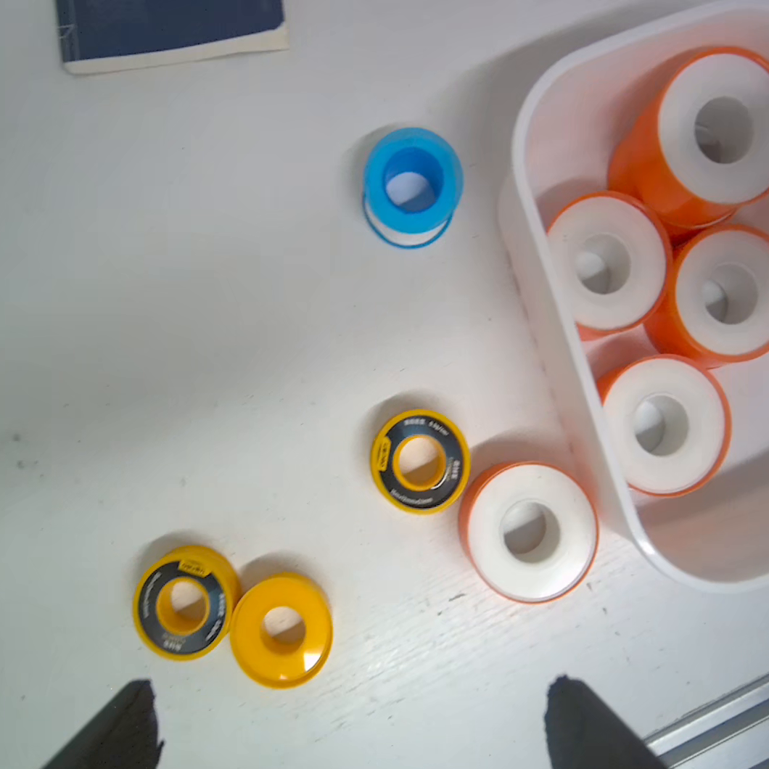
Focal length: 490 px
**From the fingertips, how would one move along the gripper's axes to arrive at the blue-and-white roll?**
right 2.4cm / up 9.3cm / forward 24.2cm

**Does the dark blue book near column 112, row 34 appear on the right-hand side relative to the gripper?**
no

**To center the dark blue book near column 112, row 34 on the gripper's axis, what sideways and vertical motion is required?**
left 14.4cm / up 15.0cm

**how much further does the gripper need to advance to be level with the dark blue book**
27.7cm

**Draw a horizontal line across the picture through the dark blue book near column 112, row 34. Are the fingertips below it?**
yes

